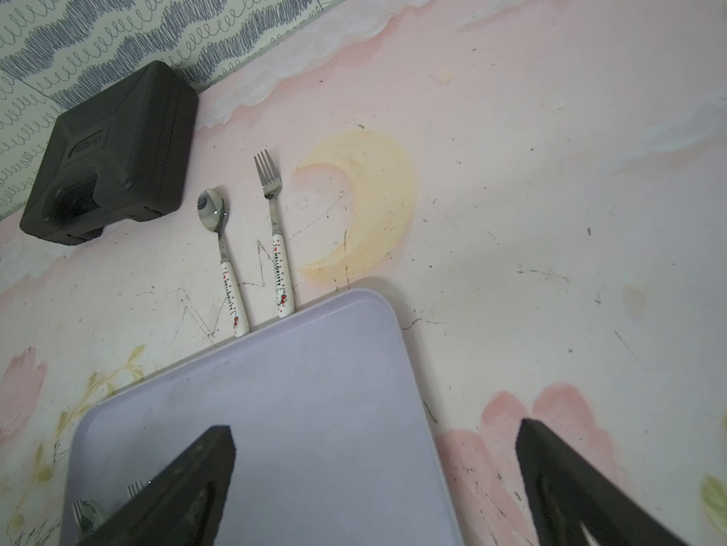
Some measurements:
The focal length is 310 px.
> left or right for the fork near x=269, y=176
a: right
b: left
b
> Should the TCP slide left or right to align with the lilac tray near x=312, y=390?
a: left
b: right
a
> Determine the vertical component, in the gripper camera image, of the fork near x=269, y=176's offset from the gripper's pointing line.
up 12 mm
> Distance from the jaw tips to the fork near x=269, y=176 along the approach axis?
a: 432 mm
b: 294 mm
b
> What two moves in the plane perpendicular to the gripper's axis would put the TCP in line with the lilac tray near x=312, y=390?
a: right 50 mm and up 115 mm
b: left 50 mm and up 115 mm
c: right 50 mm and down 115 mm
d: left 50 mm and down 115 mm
d
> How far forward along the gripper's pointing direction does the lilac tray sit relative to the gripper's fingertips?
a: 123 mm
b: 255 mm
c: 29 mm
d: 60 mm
a
